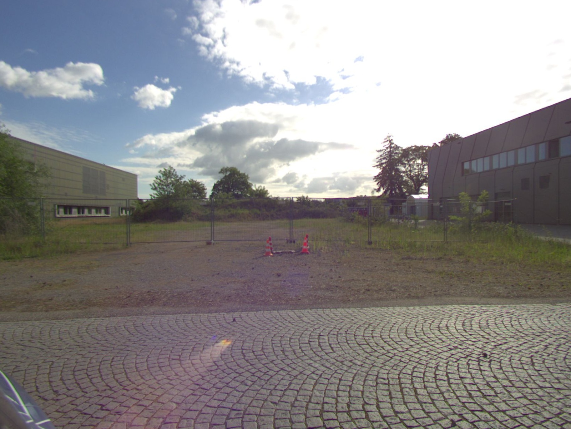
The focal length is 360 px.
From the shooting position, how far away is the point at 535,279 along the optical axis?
7825mm

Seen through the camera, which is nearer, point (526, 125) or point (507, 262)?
point (507, 262)

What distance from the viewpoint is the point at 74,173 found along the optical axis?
187 feet

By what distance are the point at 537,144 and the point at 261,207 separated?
48.0 m

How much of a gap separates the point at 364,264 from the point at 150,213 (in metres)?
47.8

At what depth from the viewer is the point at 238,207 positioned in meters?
69.3

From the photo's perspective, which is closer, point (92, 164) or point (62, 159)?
point (62, 159)

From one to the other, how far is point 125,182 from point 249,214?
32.3 metres

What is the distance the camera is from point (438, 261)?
10.4 metres

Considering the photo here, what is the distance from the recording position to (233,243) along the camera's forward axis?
16628 millimetres

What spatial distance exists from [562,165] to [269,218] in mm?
45877

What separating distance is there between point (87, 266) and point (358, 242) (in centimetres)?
1047

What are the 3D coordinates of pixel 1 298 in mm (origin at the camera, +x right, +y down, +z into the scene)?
(-5051, 1459, 6513)

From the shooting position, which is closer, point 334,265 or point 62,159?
point 334,265

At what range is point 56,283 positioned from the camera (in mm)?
7917

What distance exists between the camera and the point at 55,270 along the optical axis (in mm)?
9567

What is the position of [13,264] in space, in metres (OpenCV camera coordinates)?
(-8.09, 1.44, 10.85)

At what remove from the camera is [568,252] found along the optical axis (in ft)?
37.4

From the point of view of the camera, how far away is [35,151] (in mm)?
47321

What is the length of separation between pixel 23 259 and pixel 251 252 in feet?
24.3

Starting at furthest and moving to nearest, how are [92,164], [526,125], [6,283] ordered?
[92,164] → [526,125] → [6,283]

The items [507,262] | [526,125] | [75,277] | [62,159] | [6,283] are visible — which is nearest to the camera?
[6,283]

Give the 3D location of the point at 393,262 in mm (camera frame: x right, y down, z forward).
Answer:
(3051, 1325, 9975)
